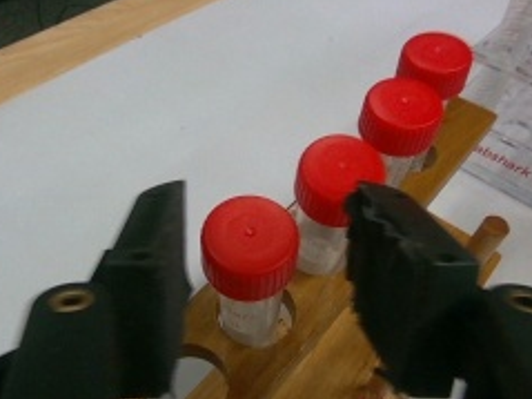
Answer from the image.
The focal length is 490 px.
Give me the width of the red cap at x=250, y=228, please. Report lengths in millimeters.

20mm

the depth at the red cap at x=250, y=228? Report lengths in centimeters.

10.1cm

